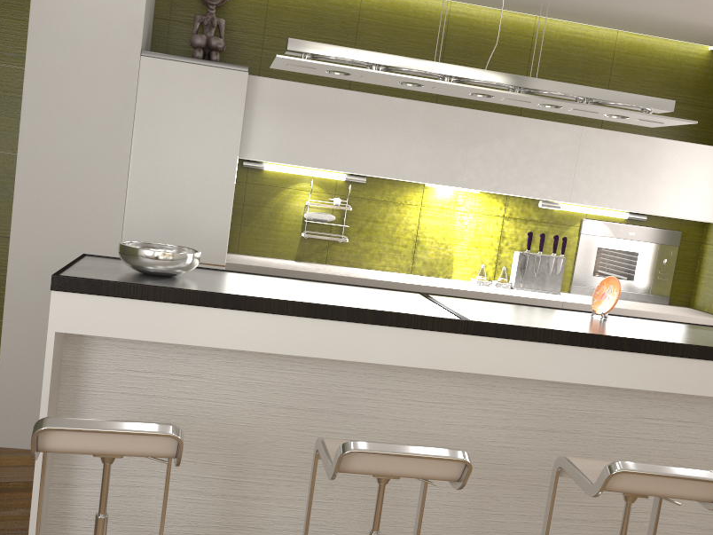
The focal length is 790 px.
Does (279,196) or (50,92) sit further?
(279,196)

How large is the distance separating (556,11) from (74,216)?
283cm

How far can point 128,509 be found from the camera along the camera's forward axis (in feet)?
9.76

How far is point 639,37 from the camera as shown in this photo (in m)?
4.80

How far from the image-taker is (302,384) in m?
3.04

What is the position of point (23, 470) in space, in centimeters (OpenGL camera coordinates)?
(-161, -98, -373)

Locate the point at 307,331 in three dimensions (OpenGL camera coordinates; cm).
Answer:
(-18, -23, -280)

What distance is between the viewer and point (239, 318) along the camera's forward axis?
9.03 feet

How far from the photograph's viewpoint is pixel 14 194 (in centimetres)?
383

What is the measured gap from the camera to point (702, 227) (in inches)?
198

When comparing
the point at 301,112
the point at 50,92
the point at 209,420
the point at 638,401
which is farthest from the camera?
the point at 301,112

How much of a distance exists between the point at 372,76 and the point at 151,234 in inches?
61.6

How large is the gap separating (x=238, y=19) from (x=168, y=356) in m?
2.24

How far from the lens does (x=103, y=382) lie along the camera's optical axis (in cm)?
290

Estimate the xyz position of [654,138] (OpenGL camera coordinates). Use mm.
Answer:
(1692, 730, -4542)

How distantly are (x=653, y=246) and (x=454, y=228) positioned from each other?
128 centimetres

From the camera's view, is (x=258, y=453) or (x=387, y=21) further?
(x=387, y=21)

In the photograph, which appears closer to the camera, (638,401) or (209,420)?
(209,420)

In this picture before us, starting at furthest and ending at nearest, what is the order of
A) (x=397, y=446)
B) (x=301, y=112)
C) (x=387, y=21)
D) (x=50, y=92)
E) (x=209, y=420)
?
(x=387, y=21), (x=301, y=112), (x=50, y=92), (x=209, y=420), (x=397, y=446)

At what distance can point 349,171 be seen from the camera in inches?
167

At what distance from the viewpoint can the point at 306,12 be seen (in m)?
4.43

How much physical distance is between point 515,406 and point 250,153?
75.5 inches

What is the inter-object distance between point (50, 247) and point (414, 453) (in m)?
2.46
